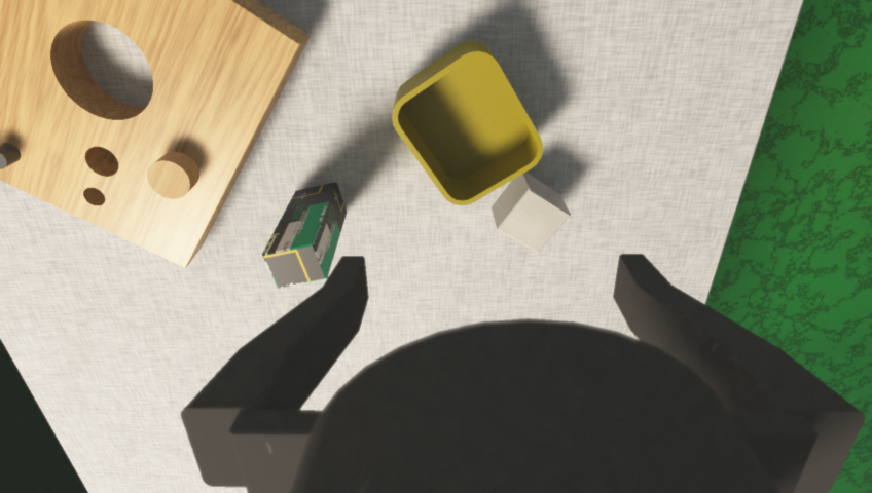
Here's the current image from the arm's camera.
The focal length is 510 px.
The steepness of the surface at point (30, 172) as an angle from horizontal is 0 deg.
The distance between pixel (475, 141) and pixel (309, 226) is 11cm.
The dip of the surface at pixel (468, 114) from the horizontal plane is 0 deg.
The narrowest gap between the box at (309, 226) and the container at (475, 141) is 6cm.
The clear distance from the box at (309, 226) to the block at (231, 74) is 3cm.
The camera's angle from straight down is 30 deg.
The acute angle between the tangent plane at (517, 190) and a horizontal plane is 90 deg.
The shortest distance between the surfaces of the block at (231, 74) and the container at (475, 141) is 5cm.
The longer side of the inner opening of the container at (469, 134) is 7cm.
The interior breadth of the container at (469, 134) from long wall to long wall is 6cm.
